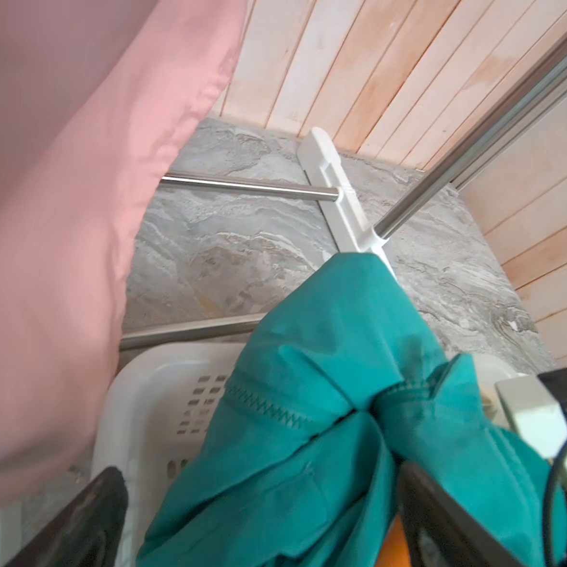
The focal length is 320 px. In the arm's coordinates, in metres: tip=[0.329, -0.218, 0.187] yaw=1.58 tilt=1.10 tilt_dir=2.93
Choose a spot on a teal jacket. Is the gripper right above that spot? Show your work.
Teal jacket: at (348, 395)
Going straight down, the gripper lands at: (203, 493)
Error right in the image ≈ 0.053 m
Error up in the image ≈ 0.037 m
Image right, in the arm's axes = (cos(yaw), sin(yaw)) = (cos(1.58), sin(1.58)) = (-0.009, 1.000)
Image up, in the arm's axes = (-sin(yaw), cos(yaw)) = (-1.000, -0.009)
Move = error right * image right + error up * image up = 0.053 * (-0.009, 1.000) + 0.037 * (-1.000, -0.009) = (-0.037, 0.053) m
Goal = tip + move = (0.329, -0.218) + (-0.037, 0.053) = (0.292, -0.165) m
Length of the move = sqrt((-0.037)^2 + 0.053^2) = 0.065 m
Lined up (within 0.02 m)? 0.065 >= 0.02, so no
